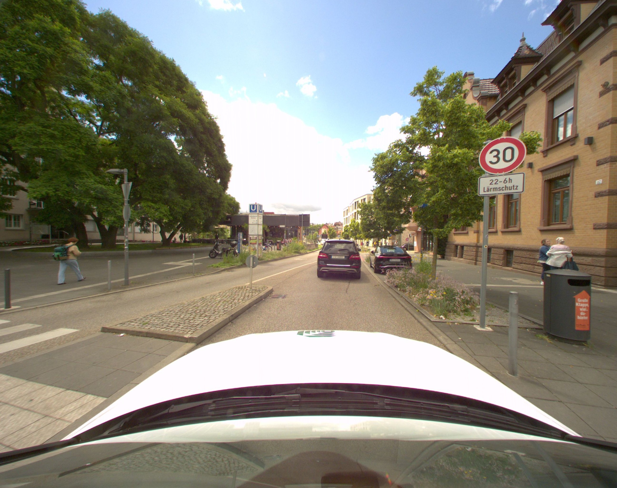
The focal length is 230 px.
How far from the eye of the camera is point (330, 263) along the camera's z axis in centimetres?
944

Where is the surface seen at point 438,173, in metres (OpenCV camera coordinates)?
(2.74, -1.48, 5.02)

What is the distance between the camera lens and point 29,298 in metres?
6.11

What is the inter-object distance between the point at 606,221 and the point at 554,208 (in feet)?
8.52

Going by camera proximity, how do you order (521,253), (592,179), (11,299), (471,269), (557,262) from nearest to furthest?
(11,299)
(557,262)
(592,179)
(521,253)
(471,269)

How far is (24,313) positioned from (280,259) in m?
14.1

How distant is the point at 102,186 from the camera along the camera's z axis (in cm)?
1225

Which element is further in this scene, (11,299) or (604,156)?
(604,156)

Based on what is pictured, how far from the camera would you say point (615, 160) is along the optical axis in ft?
24.8

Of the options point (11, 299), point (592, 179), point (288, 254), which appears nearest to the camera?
point (11, 299)

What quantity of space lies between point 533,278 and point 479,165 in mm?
8683

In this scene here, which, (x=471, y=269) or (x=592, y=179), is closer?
(x=592, y=179)

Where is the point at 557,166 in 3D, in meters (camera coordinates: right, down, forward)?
(10.04, -3.07, 9.46)

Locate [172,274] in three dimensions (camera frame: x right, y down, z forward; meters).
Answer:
(-6.25, 1.41, 10.27)

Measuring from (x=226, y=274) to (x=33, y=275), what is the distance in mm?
7157

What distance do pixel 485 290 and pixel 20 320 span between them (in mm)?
11521

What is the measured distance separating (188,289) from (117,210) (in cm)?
981

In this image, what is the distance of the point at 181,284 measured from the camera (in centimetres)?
851

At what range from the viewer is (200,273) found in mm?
10637

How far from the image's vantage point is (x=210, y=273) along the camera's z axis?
10977mm

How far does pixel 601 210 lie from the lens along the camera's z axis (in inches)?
307

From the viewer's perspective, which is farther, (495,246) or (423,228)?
(495,246)

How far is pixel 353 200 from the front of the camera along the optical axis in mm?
74996
